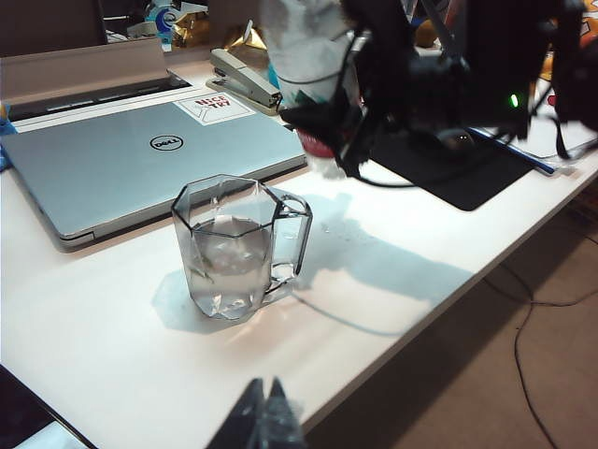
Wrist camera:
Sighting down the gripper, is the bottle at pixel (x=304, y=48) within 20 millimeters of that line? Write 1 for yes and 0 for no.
0
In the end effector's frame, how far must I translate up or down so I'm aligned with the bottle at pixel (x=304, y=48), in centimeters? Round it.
You'd move 4 centimeters up.
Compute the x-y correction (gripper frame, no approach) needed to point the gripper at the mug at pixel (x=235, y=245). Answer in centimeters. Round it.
Shift 4 centimeters left and 8 centimeters down.
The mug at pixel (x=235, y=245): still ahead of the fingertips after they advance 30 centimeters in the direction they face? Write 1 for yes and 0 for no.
0
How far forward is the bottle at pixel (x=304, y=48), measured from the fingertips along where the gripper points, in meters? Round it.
That'd be 0.28 meters.
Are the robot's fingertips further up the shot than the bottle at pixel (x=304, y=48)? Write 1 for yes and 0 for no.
0.
